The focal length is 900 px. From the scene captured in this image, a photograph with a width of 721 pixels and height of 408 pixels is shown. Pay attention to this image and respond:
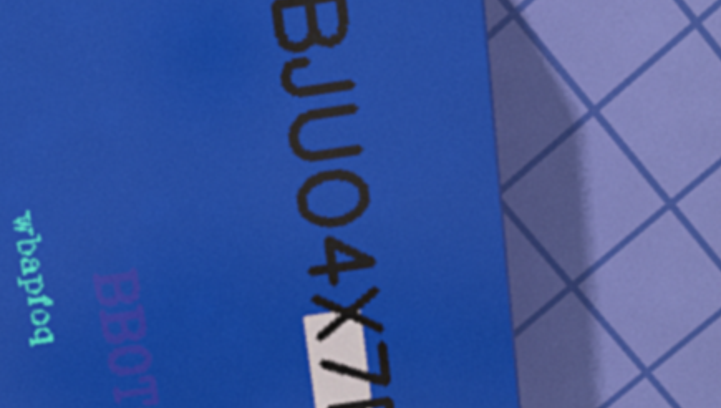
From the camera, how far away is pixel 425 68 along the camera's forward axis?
143 mm

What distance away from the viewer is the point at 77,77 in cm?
13.5

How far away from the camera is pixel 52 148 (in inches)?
5.35

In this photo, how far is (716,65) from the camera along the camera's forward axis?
0.20 meters

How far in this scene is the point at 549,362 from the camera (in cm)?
20.1

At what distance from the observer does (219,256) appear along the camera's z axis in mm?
143
